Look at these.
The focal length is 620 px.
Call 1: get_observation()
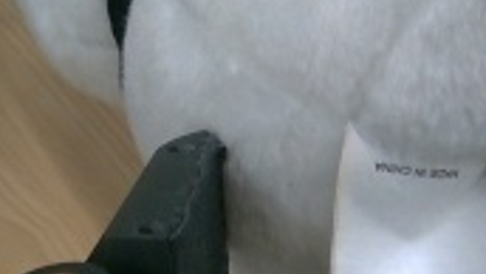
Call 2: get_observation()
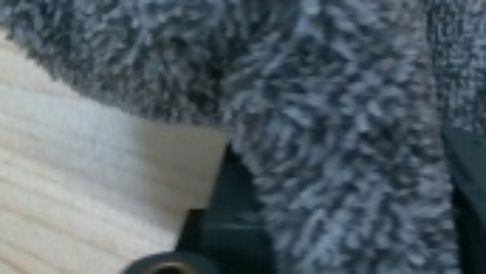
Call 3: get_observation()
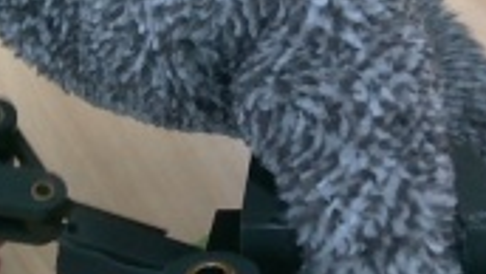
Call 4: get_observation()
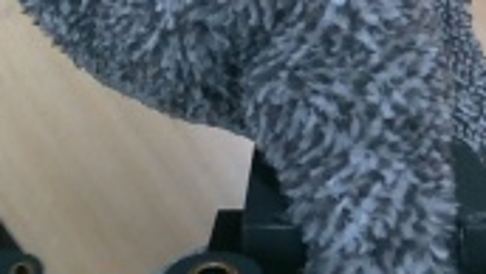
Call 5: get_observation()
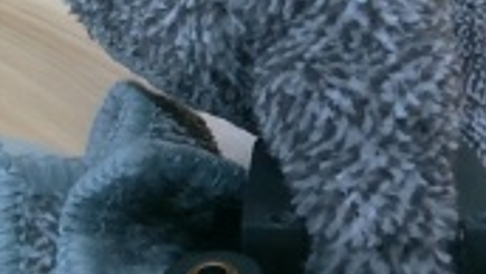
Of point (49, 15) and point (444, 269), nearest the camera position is point (444, 269).
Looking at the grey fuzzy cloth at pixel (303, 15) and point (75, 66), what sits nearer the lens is the grey fuzzy cloth at pixel (303, 15).
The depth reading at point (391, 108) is 7.6cm.
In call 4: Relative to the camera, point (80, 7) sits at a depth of 9.2cm.
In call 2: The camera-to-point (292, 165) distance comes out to 7.6cm.
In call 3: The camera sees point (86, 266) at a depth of 15.0cm.
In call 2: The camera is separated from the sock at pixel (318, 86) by 7.6cm.
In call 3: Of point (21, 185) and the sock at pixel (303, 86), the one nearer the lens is the sock at pixel (303, 86).
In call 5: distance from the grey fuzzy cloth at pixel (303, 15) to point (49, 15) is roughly 17.6cm
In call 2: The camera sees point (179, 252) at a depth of 7.6cm.
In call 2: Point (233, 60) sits 7.9cm from the camera.
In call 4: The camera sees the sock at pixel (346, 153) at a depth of 7.8cm.
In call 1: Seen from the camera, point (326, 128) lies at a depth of 9.1cm.
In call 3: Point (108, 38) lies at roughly 9.0cm from the camera.
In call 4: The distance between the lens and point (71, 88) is 29.3cm.
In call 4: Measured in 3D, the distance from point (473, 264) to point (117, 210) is 20.6cm.
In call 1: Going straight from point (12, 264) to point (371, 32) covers 19.5cm.
